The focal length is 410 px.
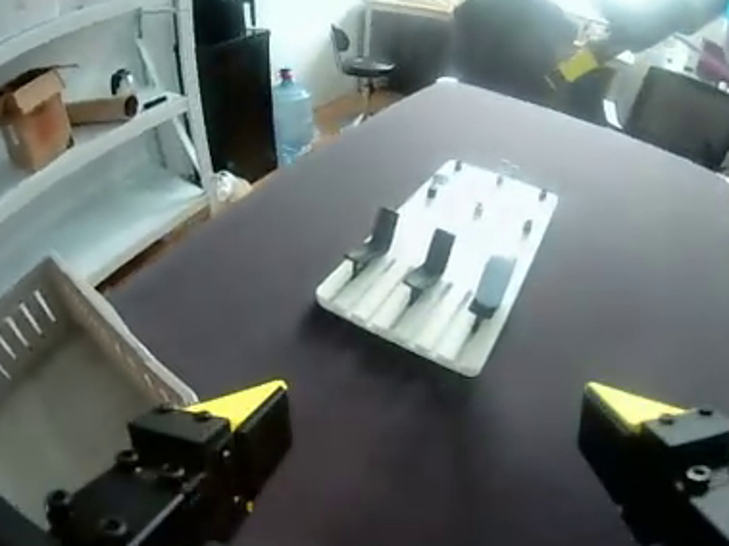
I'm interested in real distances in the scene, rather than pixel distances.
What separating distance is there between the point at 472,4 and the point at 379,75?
0.659 metres

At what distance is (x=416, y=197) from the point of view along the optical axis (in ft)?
1.534

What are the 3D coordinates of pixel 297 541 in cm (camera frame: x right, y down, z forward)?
(-5.0, 17.1, 21.6)

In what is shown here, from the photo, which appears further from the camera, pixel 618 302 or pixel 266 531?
pixel 618 302

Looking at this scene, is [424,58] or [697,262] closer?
[697,262]

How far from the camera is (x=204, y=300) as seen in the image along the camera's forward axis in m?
0.365

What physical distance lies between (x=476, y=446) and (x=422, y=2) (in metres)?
2.522

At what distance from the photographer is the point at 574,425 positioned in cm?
26.3

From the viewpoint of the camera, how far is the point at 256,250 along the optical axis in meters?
0.415

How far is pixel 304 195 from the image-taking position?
19.14 inches

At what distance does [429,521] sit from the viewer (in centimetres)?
22.3

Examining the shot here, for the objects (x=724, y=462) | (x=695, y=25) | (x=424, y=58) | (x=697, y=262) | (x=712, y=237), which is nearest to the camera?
(x=724, y=462)

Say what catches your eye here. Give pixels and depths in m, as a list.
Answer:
- board (464, 350): 0.313 m

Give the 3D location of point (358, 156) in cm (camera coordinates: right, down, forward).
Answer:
(-1.1, -16.4, 55.7)

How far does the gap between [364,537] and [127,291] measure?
0.322 meters

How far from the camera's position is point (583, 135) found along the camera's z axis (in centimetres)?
64.9

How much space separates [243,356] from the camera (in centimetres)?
32.2

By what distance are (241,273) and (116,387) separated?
0.168 metres
